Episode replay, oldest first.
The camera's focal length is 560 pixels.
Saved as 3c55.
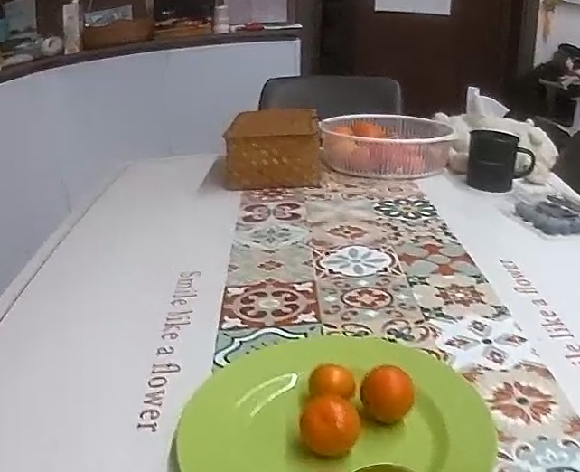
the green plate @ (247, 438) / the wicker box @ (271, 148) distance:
62 cm
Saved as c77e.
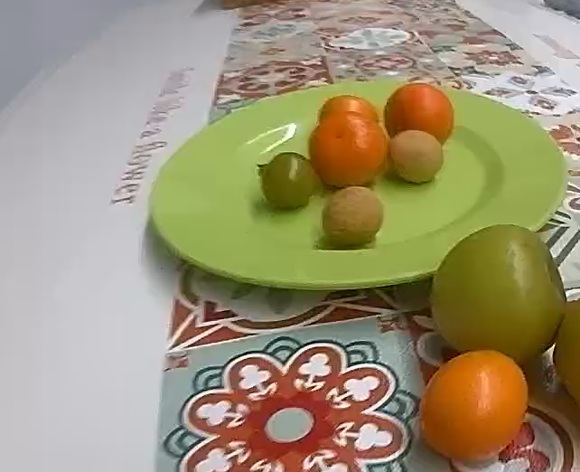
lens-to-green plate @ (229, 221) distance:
28 cm
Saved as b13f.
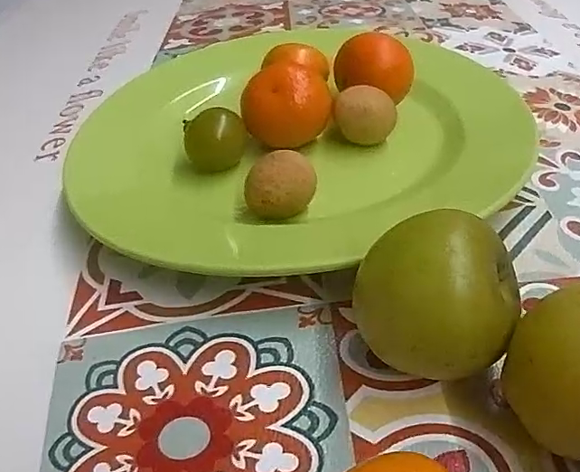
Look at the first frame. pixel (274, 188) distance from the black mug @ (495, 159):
38 cm
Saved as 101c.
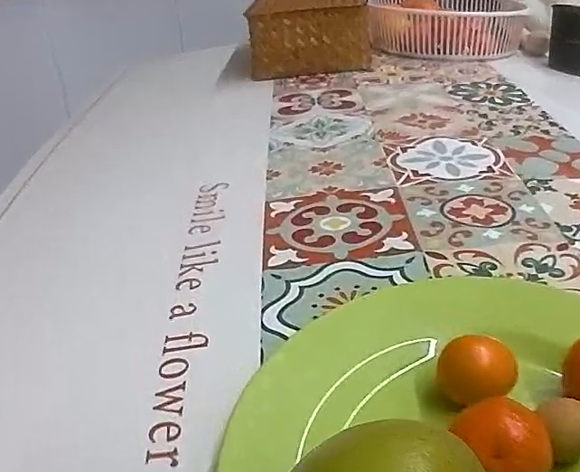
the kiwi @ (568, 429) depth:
19 cm
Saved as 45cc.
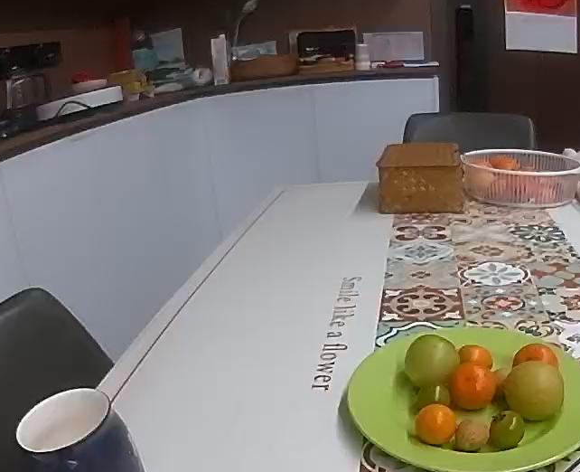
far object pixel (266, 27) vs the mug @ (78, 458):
Pixel (266, 27)
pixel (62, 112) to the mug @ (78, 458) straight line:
126 cm
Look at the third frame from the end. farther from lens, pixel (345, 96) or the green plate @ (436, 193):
Pixel (345, 96)
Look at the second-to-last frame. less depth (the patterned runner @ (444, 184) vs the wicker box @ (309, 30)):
The patterned runner
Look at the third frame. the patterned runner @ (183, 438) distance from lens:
16 cm
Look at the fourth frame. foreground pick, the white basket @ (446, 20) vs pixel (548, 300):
Pixel (548, 300)
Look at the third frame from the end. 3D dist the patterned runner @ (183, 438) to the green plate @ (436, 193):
13 cm
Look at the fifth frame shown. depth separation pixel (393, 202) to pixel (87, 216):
37 cm
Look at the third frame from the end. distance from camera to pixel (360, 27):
40 cm
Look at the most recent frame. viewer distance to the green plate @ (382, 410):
45 cm
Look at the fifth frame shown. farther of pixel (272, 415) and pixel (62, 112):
Pixel (62, 112)
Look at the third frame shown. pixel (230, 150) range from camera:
24 cm
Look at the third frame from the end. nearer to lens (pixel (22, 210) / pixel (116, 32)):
Pixel (22, 210)
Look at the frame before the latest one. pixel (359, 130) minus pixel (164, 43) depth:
-122 cm
